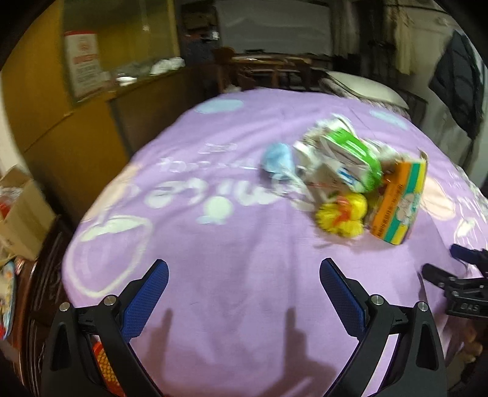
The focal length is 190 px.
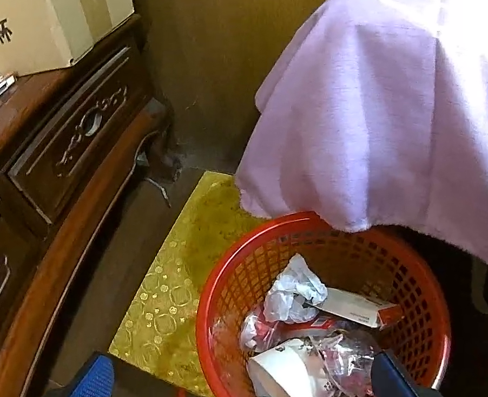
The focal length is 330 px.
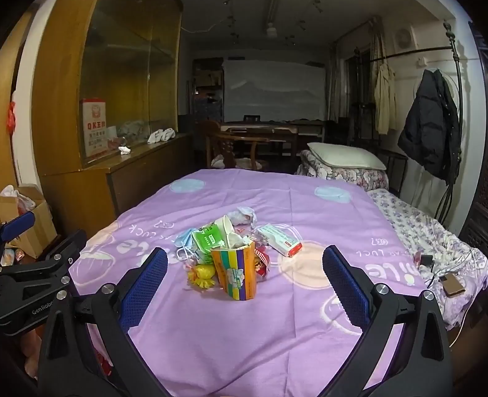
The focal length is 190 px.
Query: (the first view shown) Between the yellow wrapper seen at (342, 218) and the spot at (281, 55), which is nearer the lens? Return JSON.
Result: {"answer": "yellow wrapper seen at (342, 218)"}
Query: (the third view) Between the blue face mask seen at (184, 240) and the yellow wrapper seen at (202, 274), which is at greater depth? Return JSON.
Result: {"answer": "blue face mask"}
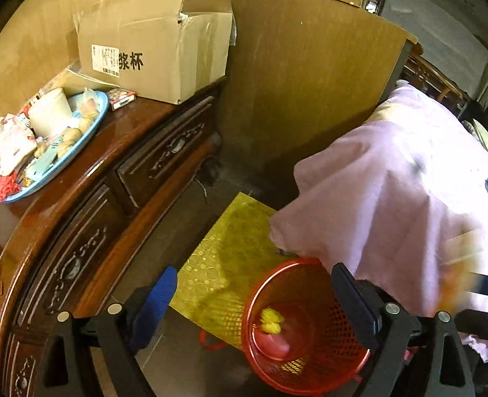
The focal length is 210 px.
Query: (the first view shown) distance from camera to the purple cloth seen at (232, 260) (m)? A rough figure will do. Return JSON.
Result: {"answer_m": 0.18}
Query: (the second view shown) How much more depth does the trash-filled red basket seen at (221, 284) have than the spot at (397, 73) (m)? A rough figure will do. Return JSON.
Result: {"answer_m": 0.07}
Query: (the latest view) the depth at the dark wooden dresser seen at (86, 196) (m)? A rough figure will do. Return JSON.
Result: {"answer_m": 0.26}
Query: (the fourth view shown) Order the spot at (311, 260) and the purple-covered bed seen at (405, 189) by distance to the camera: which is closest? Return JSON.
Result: {"answer": "purple-covered bed seen at (405, 189)"}
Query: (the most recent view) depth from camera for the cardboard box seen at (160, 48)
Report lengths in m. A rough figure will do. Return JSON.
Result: {"answer_m": 0.27}
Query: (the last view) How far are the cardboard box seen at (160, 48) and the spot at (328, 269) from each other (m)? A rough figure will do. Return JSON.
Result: {"answer_m": 0.45}
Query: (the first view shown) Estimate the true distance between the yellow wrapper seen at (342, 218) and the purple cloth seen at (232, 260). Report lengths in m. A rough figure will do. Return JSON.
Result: {"answer_m": 0.12}
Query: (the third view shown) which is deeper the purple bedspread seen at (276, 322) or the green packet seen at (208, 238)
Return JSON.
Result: {"answer": "green packet"}
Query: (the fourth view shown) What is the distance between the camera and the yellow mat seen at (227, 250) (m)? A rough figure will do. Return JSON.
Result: {"answer_m": 0.48}
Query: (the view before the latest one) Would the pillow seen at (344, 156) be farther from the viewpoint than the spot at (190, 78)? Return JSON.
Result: {"answer": false}
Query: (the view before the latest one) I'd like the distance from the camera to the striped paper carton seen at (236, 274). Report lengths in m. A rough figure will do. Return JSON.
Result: {"answer_m": 0.29}
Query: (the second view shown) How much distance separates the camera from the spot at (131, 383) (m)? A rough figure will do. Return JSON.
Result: {"answer_m": 0.52}
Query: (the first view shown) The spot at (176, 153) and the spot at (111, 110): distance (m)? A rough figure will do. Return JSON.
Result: {"answer_m": 0.20}
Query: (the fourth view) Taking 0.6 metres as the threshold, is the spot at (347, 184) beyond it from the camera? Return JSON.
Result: {"answer": false}
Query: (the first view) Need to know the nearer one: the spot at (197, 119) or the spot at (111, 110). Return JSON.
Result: {"answer": "spot at (111, 110)"}
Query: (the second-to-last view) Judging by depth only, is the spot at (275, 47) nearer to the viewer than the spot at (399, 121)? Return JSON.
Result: {"answer": false}
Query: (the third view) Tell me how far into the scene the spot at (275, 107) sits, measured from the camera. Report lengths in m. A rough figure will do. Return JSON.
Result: {"answer_m": 3.12}
